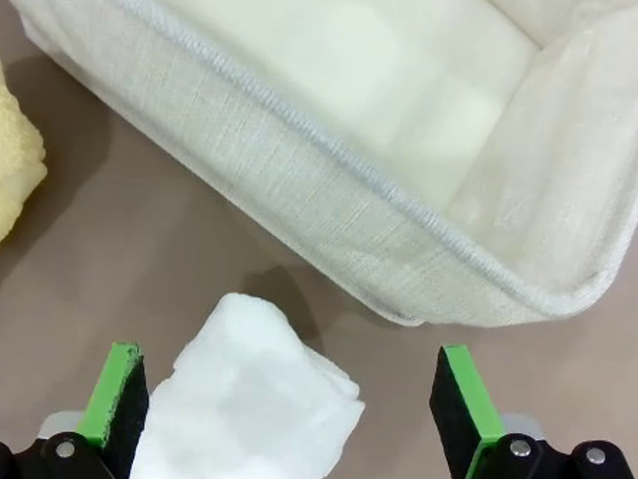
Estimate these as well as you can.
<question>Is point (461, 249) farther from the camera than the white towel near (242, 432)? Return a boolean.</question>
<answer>False</answer>
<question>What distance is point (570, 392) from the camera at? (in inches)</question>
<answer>11.4 inches.</answer>
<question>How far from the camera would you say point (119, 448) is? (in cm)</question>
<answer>9.9 centimeters.</answer>
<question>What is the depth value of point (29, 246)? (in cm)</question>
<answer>22.8 centimeters.</answer>
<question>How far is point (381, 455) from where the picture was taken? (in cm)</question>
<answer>26.1 centimeters.</answer>
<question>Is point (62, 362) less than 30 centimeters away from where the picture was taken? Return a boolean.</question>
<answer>True</answer>
